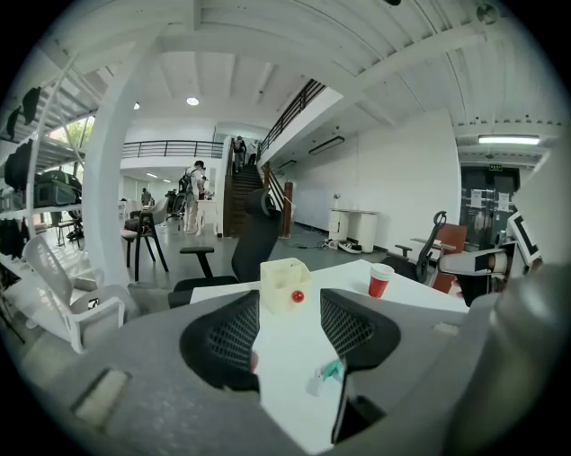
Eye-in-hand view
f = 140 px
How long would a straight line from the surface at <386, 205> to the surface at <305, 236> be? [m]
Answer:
1.93
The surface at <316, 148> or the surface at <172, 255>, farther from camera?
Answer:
surface at <316, 148>
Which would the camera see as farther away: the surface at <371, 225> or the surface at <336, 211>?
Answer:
surface at <336, 211>
